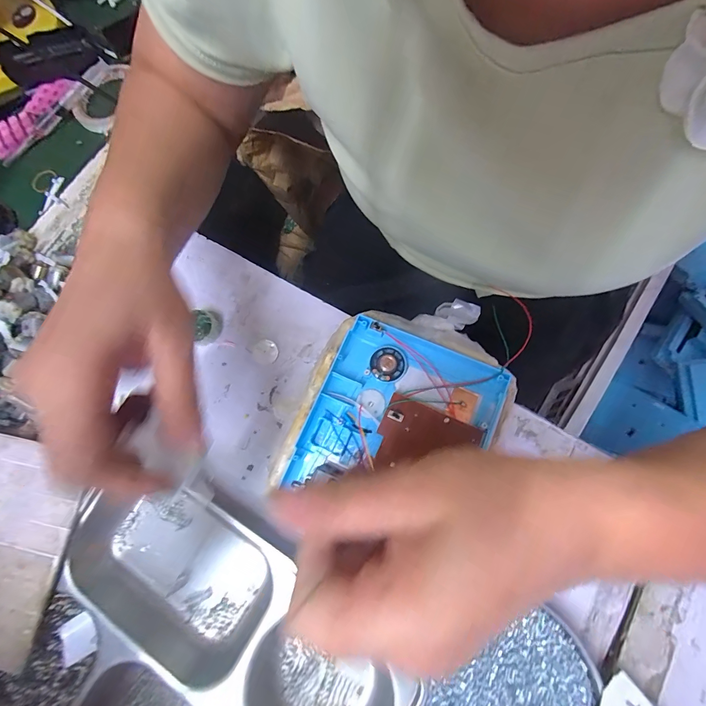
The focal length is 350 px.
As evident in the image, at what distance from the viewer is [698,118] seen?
134 mm

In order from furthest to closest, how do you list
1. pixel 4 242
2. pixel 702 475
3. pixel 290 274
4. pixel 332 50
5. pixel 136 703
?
1. pixel 290 274
2. pixel 4 242
3. pixel 136 703
4. pixel 332 50
5. pixel 702 475

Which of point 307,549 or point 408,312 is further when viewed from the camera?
point 408,312

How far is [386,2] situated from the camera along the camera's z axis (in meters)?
0.168

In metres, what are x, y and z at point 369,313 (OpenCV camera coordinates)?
(0.014, -0.034, 0.302)

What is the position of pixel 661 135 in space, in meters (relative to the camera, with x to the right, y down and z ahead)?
(0.136, -0.096, 0.153)

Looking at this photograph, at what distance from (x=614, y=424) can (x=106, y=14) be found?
975 mm

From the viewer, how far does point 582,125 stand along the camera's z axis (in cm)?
16.7

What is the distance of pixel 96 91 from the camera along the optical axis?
43.3 cm

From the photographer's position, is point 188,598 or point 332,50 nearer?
point 332,50

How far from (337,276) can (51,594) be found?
36.7 centimetres

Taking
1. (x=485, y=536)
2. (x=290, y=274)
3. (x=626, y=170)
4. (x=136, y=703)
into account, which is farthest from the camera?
(x=290, y=274)

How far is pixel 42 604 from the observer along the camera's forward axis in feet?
0.838

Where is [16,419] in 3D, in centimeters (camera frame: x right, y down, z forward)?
(-31.1, 6.1, 32.3)

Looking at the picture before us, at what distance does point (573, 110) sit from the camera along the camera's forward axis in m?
0.165

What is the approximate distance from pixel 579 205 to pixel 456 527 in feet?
0.590

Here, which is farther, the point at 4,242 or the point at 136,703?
the point at 4,242

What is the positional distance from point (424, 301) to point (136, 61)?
31.4 centimetres

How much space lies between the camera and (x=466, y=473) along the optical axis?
0.433ft

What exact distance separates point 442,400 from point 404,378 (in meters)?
0.035

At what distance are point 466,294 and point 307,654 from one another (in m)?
0.346

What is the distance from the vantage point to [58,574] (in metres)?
0.261

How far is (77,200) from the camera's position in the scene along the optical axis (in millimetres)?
388
